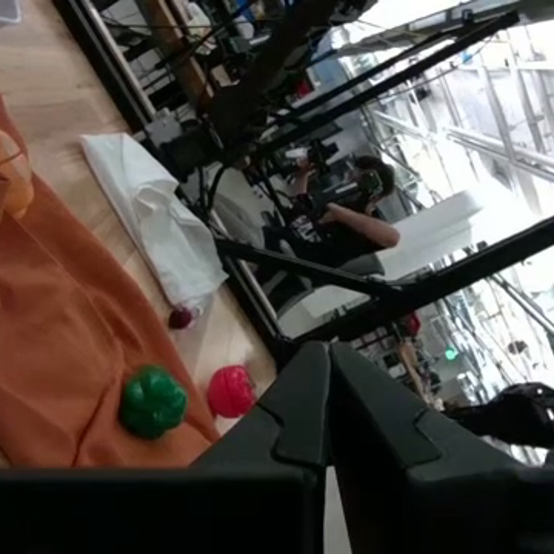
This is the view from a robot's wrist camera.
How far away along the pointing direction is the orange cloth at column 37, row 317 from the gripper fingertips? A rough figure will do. 19 centimetres
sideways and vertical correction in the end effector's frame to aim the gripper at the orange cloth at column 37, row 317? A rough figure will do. left by 17 centimetres and down by 7 centimetres
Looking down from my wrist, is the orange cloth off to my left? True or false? true
